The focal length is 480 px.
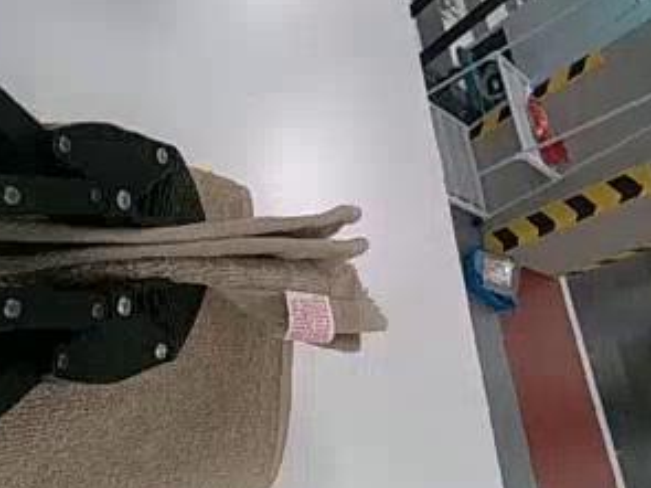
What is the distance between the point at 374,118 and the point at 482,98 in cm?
224.9

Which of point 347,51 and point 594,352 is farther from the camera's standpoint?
point 594,352

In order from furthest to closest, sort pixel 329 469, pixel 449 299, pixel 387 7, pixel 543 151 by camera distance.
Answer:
pixel 543 151 > pixel 387 7 > pixel 449 299 > pixel 329 469

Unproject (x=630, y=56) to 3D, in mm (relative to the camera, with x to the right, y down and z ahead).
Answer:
(1314, -812, 1950)

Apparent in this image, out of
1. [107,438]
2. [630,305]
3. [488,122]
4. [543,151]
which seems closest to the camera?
[107,438]

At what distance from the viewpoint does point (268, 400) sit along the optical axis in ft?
0.999

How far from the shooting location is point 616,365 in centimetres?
307.1

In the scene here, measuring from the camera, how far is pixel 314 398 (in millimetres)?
347

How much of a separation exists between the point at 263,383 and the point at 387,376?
13.3 centimetres

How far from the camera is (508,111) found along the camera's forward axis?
2.360 m

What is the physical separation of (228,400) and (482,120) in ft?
8.129

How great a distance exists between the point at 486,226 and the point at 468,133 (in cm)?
54.4

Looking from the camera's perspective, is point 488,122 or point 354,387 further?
point 488,122

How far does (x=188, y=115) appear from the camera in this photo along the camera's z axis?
375 millimetres

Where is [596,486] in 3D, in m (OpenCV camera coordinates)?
(1.393, 1.249, 2.311)

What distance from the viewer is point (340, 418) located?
13.97 inches

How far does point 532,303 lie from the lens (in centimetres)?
257.8

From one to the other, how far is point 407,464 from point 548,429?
2218mm

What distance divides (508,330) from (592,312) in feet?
4.034

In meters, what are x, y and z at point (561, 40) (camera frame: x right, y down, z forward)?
(1.120, -0.965, 2.177)

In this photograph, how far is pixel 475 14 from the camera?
6.673 feet

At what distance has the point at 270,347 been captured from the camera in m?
0.314

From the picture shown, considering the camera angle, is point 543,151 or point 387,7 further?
point 543,151
